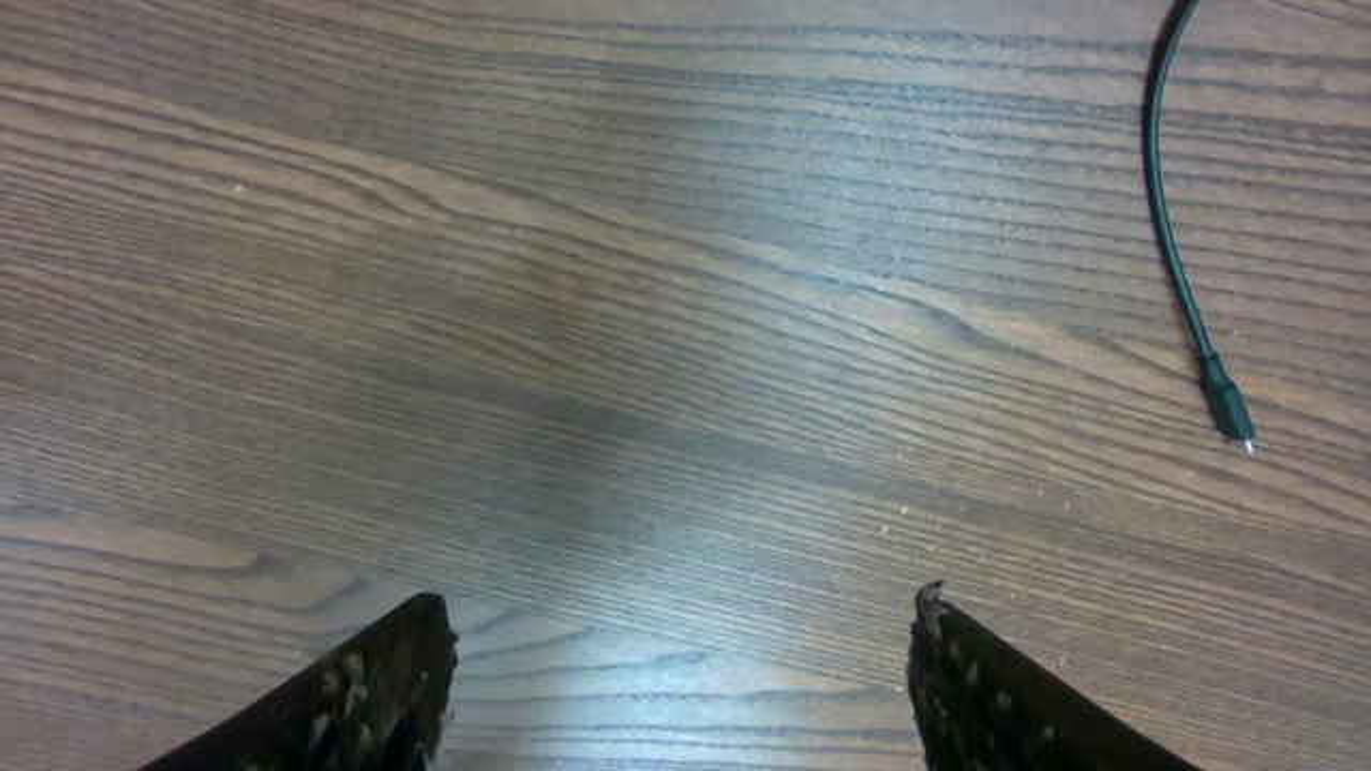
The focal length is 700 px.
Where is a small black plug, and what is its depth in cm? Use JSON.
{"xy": [1215, 384], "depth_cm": 26.2}
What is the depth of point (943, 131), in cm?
24.4
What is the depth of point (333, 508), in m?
0.272
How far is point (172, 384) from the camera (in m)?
0.261
